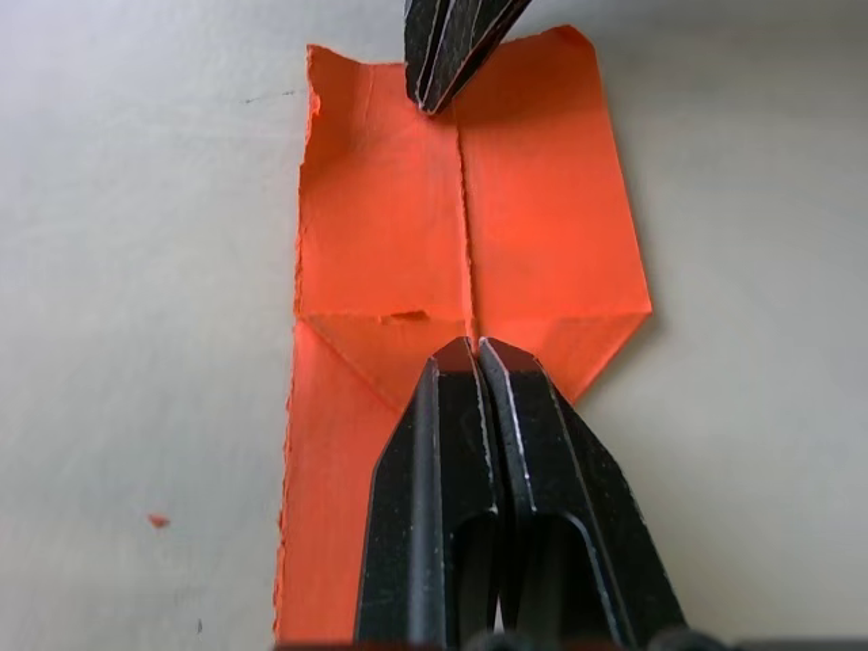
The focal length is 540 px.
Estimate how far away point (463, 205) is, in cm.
12.0
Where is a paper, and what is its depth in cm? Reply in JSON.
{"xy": [478, 220], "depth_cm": 11.9}
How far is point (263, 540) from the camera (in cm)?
9.0
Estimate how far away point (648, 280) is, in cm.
11.5
